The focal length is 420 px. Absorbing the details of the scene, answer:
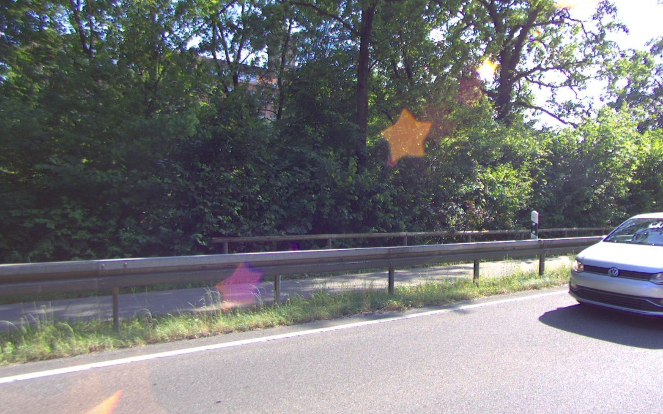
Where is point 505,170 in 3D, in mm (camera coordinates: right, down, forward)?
(5952, -1192, 14004)

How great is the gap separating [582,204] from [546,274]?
7651 millimetres

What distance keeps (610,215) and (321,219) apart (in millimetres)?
11223

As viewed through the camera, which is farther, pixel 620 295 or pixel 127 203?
pixel 127 203

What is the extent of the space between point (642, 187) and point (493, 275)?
46.2 ft

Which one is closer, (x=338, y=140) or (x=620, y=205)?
(x=338, y=140)

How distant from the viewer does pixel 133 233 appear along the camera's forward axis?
25.7 feet

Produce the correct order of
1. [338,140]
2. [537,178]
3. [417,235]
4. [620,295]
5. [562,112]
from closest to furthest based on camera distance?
1. [620,295]
2. [417,235]
3. [338,140]
4. [537,178]
5. [562,112]

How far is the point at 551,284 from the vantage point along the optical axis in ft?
25.1

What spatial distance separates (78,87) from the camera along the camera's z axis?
8360 mm

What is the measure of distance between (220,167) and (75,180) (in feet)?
8.41

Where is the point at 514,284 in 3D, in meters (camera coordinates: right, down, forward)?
(3.46, 1.40, 7.79)

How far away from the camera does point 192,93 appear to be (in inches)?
339

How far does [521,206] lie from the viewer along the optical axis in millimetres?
14699

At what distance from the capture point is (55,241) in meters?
7.31

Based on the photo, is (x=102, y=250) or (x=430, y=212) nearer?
(x=102, y=250)

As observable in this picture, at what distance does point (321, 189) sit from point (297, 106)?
8.97 feet

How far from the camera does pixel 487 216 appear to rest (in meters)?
12.5

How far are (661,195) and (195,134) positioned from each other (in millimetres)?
19703

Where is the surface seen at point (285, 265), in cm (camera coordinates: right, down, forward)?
(-64, 77, 575)

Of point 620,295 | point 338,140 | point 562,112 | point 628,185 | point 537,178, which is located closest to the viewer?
point 620,295

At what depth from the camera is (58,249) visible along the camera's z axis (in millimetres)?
7565

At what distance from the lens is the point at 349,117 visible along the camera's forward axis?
13506 millimetres
